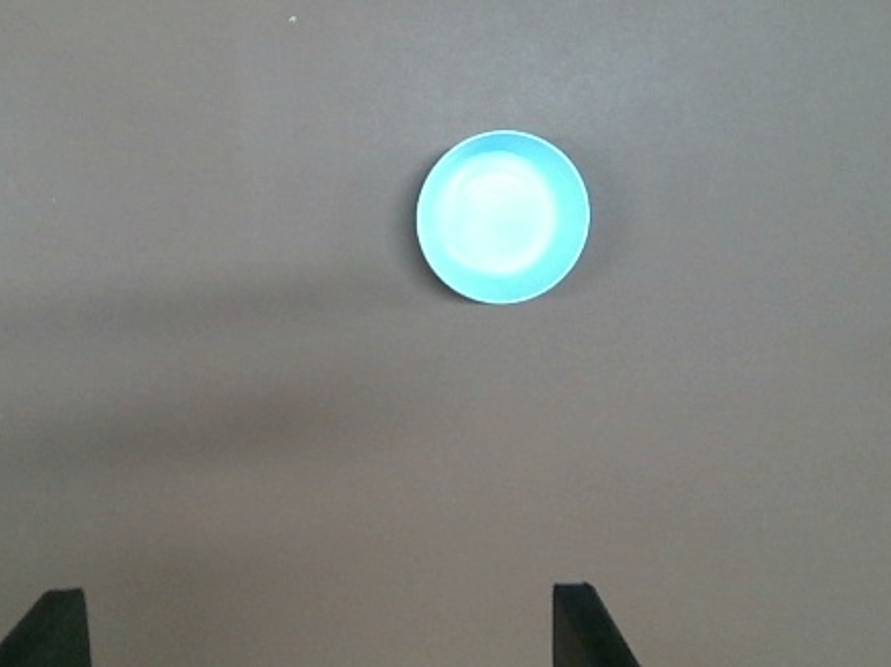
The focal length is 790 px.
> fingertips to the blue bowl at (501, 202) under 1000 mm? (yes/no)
Yes.
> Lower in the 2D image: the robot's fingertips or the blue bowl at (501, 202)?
The robot's fingertips.
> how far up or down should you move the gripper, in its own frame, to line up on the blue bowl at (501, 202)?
Up: 92 mm.
